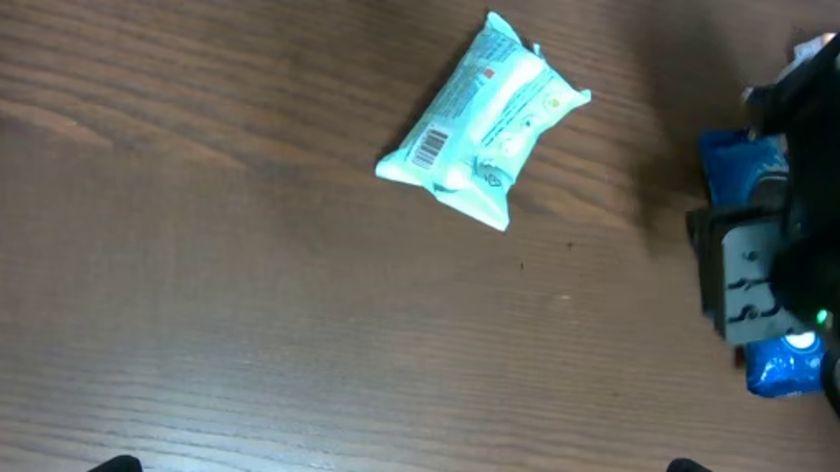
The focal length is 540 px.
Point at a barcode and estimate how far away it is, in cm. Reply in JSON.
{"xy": [436, 137], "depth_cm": 31.1}
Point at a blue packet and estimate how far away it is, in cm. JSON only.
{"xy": [745, 162], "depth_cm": 36.0}
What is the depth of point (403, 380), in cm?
33.7
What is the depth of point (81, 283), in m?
0.30
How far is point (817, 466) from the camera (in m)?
0.40
